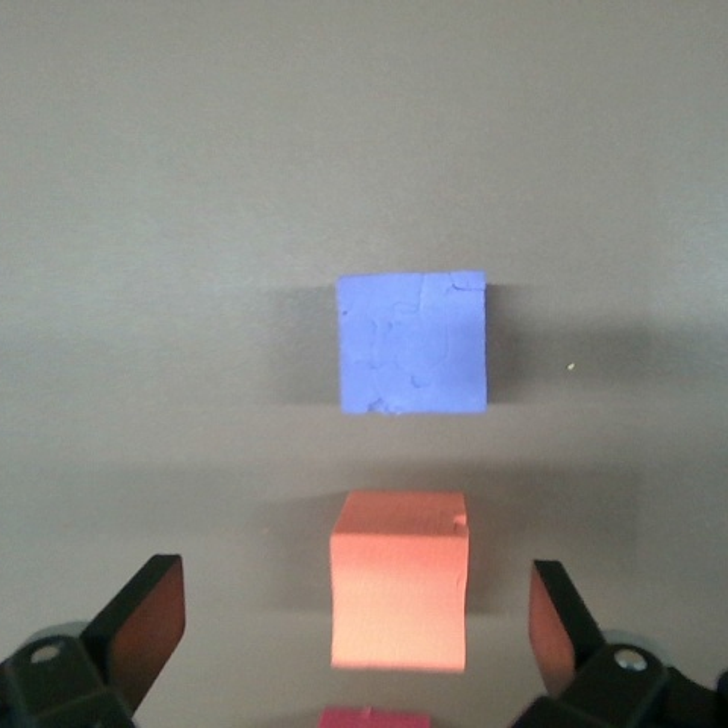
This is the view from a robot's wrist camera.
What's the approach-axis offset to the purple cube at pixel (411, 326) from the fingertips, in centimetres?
Roughly 8.7cm ahead of the tips.
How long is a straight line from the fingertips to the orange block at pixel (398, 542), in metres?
Close to 0.091m.
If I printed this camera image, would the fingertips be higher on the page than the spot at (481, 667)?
Yes.
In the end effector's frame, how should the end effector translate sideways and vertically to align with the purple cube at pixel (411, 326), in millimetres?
The gripper should go 17mm to the right and 73mm up.
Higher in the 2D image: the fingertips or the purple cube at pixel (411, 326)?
In the 2D image, the purple cube at pixel (411, 326) appears higher than the fingertips.
